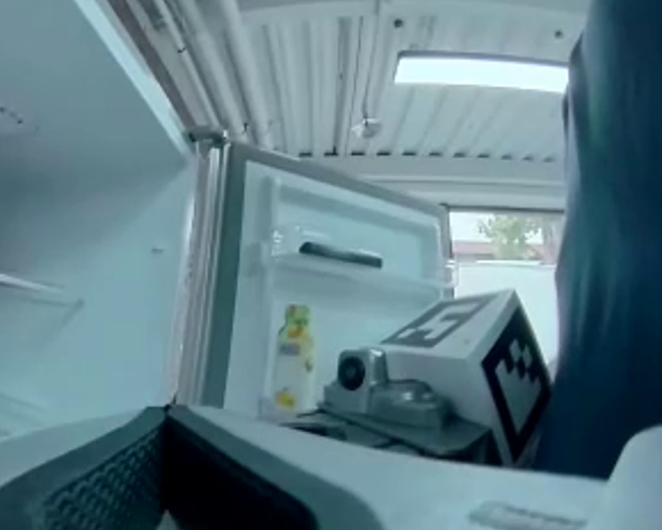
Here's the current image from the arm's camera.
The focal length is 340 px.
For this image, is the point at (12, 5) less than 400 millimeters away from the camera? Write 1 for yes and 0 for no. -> 1
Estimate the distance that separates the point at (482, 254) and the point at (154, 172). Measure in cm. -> 382.1 centimeters
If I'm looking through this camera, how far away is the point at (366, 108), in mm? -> 2672 millimeters
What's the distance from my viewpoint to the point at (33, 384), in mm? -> 384 millimeters
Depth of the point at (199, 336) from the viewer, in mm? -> 433 millimeters
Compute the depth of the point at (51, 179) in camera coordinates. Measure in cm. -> 43.4 centimeters
